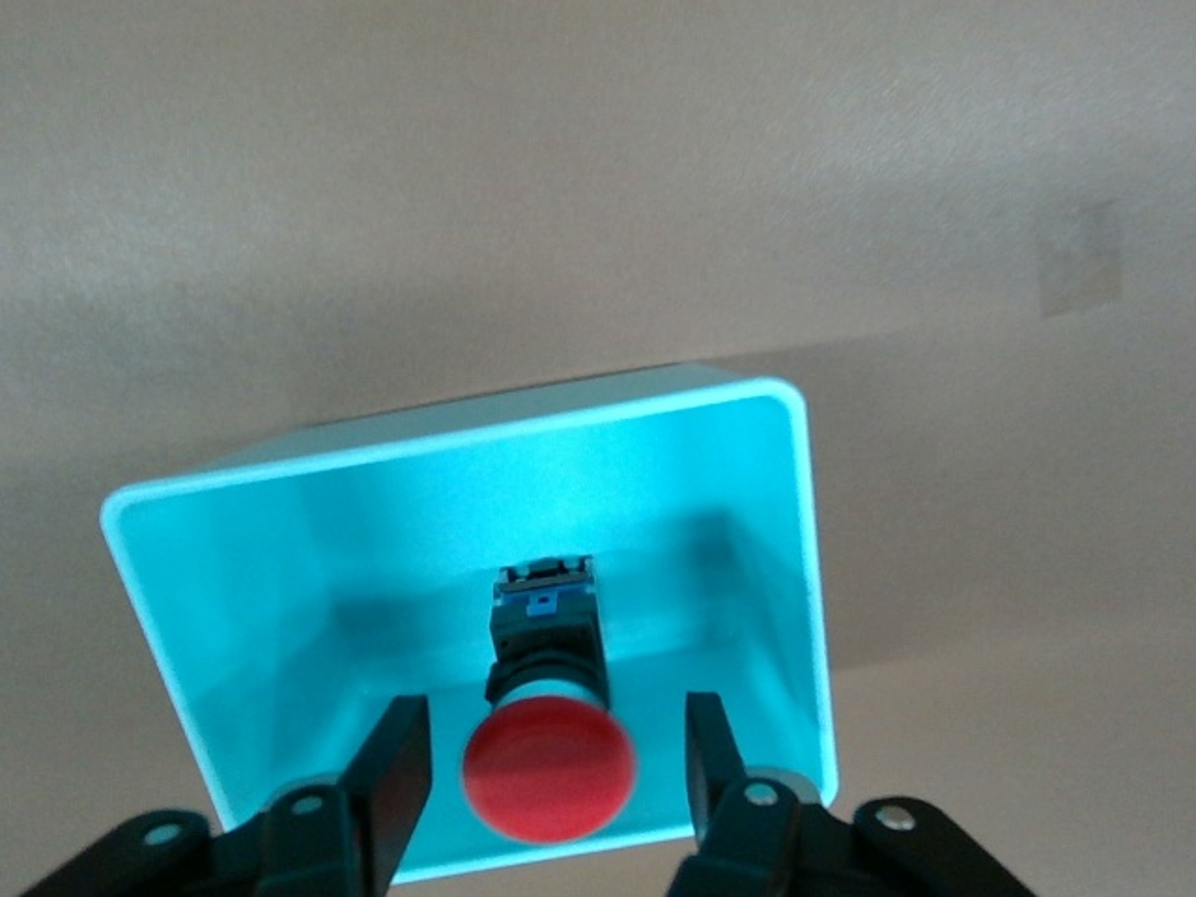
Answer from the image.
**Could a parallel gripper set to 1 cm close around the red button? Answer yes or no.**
No

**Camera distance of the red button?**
15.1 cm

